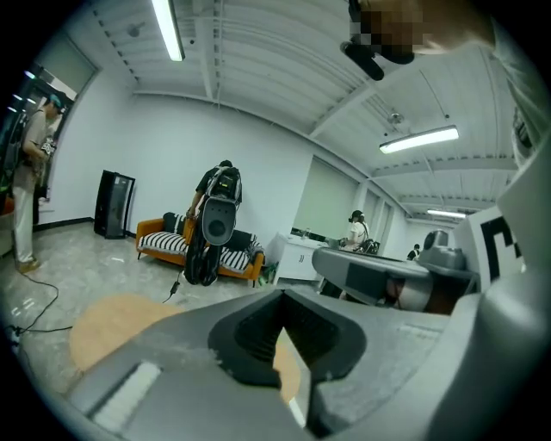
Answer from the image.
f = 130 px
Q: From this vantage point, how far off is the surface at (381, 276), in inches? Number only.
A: 3
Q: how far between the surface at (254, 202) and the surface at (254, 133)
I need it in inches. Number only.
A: 47
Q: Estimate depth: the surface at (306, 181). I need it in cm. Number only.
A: 236
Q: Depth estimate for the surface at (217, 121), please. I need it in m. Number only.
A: 1.70
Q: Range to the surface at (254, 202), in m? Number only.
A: 2.12
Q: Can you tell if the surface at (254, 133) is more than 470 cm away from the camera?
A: No
